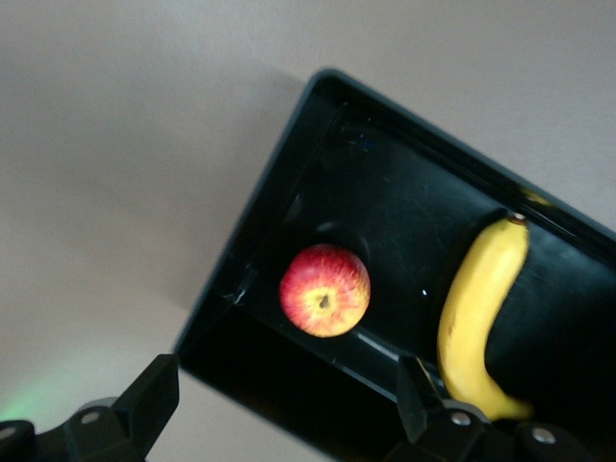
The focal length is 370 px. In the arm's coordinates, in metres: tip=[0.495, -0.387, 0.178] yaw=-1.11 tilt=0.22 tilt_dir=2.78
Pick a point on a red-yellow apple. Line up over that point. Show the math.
Red-yellow apple: at (325, 281)
Where the gripper would land: (323, 280)
Error right in the picture ≈ 0.001 m
Error up in the picture ≈ 0.000 m
Picture right, in the arm's axes = (cos(yaw), sin(yaw)) = (cos(-1.11), sin(-1.11)) = (0.445, -0.896)
Picture up, in the arm's axes = (-sin(yaw), cos(yaw)) = (0.896, 0.445)
Move = error right · picture right + error up · picture up = 0.001 · (0.445, -0.896) + 0.000 · (0.896, 0.445) = (0.000, -0.001) m
New position = tip + move = (0.495, -0.387) + (0.000, -0.001) = (0.495, -0.388) m
Length of the move = √(0.000² + (-0.001)²) = 0.001 m
Already lined up (within 0.02 m)? 0.001 < 0.02, so yes
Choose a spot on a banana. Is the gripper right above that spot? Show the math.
Banana: at (491, 267)
Where the gripper would land: (323, 280)
Error right in the picture ≈ 0.126 m
Error up in the picture ≈ 0.006 m
Picture right, in the arm's axes = (cos(yaw), sin(yaw)) = (cos(-1.11), sin(-1.11)) = (0.445, -0.896)
Picture up, in the arm's axes = (-sin(yaw), cos(yaw)) = (0.896, 0.445)
Move = error right · picture right + error up · picture up = 0.126 · (0.445, -0.896) + 0.006 · (0.896, 0.445) = (0.061, -0.110) m
New position = tip + move = (0.495, -0.387) + (0.061, -0.110) = (0.556, -0.497) m
Length of the move = √(0.061² + (-0.110)²) = 0.126 m
Lined up (within 0.02 m)? 0.126 ≥ 0.02, so no
